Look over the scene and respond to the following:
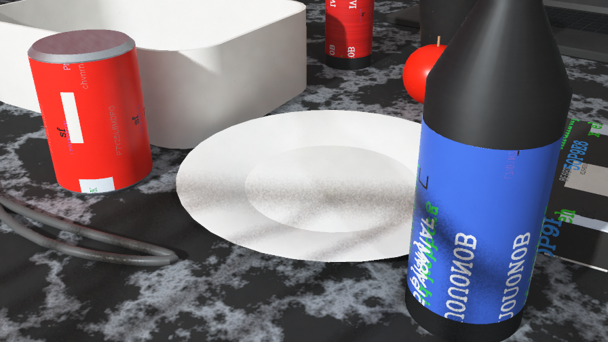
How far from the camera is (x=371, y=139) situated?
0.51 metres

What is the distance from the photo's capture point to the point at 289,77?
60.5 centimetres

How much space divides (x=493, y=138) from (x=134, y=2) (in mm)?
623

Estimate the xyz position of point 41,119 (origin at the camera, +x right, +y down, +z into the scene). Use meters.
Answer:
(-0.259, -0.050, 0.573)

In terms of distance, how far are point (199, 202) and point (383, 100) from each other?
279mm

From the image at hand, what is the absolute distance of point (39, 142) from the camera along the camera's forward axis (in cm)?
52.7

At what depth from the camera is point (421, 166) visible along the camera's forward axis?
0.29 m

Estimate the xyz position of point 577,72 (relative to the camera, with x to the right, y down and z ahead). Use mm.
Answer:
(325, -117, 691)

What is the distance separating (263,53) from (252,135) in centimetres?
9.2

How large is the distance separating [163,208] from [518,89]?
0.895 feet

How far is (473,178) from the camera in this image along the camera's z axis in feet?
0.85

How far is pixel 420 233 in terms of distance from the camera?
0.976ft

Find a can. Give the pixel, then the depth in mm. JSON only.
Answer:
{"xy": [92, 110], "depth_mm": 407}

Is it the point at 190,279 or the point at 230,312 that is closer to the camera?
the point at 230,312

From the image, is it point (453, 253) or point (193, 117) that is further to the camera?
point (193, 117)

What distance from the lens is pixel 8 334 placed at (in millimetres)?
313

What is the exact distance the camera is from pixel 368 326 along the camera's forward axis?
0.32 metres

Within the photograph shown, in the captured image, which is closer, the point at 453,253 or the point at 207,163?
the point at 453,253

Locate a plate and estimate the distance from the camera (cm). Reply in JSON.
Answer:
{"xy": [307, 184], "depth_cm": 44.7}
